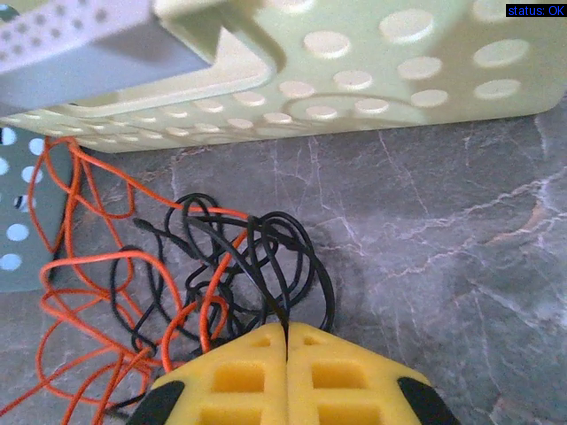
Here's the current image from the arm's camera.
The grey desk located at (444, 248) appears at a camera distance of 0.098 m.
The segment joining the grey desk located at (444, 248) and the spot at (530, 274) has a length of 0.021 m.
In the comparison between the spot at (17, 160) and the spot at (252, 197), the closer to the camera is the spot at (252, 197).
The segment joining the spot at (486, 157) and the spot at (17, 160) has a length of 0.200 m.
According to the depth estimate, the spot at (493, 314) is 0.090 m from the camera.
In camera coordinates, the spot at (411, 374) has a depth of 0.065 m.
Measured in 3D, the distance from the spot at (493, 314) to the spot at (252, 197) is 0.087 m.
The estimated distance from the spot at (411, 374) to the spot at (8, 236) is 0.189 m.
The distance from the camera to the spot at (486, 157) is 0.097 m.
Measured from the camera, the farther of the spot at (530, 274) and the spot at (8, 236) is the spot at (8, 236).
